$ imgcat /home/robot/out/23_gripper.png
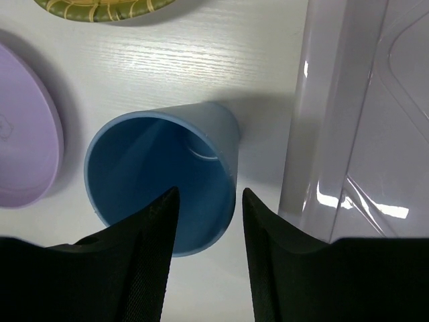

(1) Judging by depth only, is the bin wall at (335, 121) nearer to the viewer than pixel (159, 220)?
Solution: no
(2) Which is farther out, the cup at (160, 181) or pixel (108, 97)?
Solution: pixel (108, 97)
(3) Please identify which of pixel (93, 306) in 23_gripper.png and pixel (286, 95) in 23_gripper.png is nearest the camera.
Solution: pixel (93, 306) in 23_gripper.png
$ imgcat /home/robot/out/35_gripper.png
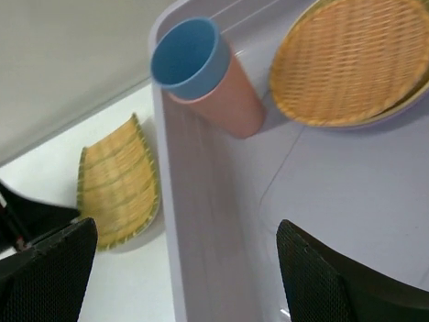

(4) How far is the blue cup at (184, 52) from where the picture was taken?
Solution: 42.4 centimetres
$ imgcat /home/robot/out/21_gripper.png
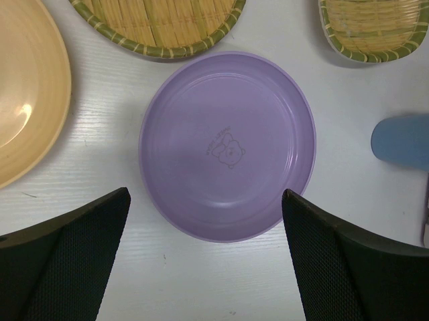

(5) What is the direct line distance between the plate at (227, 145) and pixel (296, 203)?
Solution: 17.8 centimetres
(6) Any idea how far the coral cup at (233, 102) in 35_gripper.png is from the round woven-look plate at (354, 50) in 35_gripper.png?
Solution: 15.6 centimetres
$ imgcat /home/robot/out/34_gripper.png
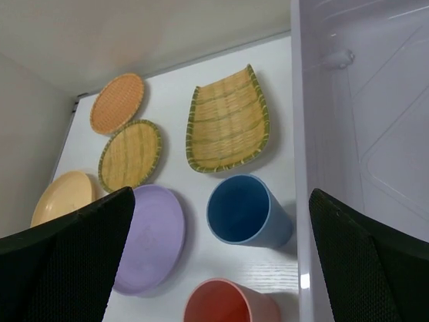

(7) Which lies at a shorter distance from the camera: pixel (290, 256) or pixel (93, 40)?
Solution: pixel (290, 256)
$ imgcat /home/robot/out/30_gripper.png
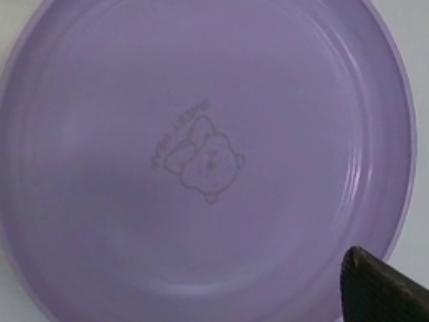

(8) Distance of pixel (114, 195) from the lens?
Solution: 28.5 centimetres
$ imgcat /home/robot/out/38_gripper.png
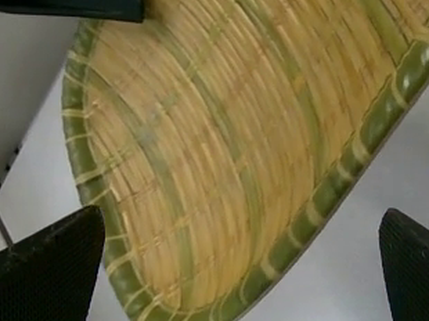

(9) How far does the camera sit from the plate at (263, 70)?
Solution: 20.3 centimetres
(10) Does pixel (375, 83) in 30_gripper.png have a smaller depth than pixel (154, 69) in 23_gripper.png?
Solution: no
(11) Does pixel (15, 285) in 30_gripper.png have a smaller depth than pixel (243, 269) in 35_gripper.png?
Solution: yes
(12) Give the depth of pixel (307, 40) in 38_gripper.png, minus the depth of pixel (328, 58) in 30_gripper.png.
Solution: -13.5 centimetres
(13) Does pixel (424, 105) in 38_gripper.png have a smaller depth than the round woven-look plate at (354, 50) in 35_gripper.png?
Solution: yes
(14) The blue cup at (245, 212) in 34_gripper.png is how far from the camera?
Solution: 44.1 centimetres
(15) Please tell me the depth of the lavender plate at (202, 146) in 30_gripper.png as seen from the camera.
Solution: 29.9 centimetres
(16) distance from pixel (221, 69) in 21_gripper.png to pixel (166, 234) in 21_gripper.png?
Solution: 18.5 centimetres
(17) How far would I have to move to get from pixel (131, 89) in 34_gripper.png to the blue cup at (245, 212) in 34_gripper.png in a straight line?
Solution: 48.7 centimetres
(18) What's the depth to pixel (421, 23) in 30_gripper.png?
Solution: 34.5 centimetres
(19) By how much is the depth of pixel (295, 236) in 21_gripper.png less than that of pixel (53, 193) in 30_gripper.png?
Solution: 15.5 centimetres
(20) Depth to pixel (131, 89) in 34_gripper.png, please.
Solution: 76.9 centimetres
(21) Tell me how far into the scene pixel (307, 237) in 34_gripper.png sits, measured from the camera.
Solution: 32.3 centimetres
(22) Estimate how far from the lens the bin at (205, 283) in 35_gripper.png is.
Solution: 36.5 centimetres
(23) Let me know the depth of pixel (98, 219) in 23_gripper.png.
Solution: 32.3 centimetres
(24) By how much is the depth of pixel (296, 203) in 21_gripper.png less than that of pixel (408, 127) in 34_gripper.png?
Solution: 29.0 centimetres
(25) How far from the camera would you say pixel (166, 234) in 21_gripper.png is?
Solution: 28.7 centimetres
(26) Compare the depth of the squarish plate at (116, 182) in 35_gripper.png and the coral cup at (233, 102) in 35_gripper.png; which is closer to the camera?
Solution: the coral cup
